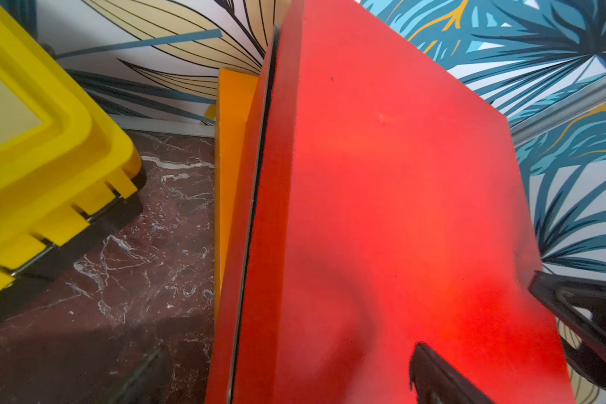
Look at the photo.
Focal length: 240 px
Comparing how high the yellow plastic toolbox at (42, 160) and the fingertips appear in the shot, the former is higher.
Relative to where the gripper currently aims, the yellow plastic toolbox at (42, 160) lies 0.159 m to the left and 0.048 m up.
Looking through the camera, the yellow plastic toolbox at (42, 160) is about 0.155 m away.
